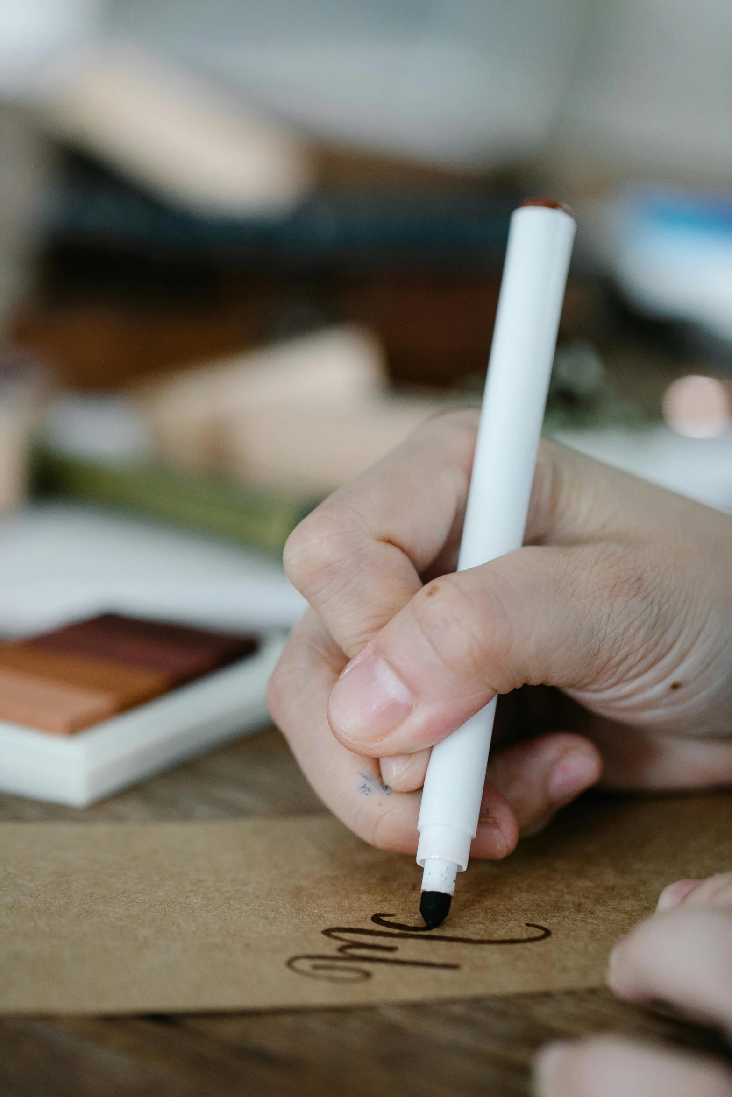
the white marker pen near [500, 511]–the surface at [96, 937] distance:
10.2 cm.
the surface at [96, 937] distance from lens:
22.9 cm.
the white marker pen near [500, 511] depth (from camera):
25.2 cm.
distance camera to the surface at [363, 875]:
25.5 cm.
